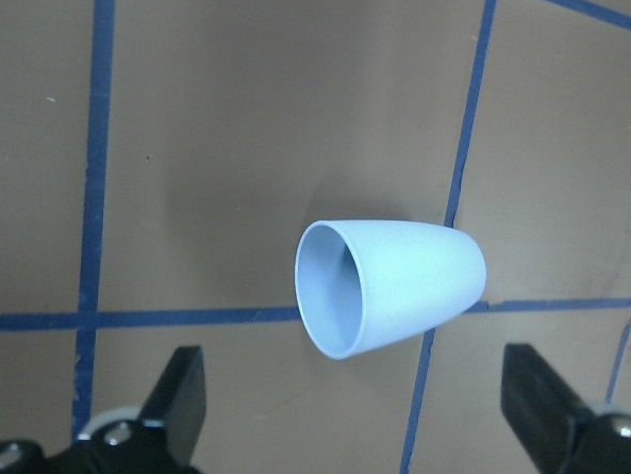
The offset in depth of the spot at pixel (408,357) relative to the spot at pixel (339,283) is 6.0 cm.
Of the two, the spot at pixel (33,108) and the spot at pixel (137,354), the farther is the spot at pixel (137,354).
Seen from the camera, the spot at pixel (438,408) lies at a depth of 40.5 cm.
From the viewpoint, the spot at pixel (396,78) is farther than the spot at pixel (38,343) by approximately 5.4 cm.
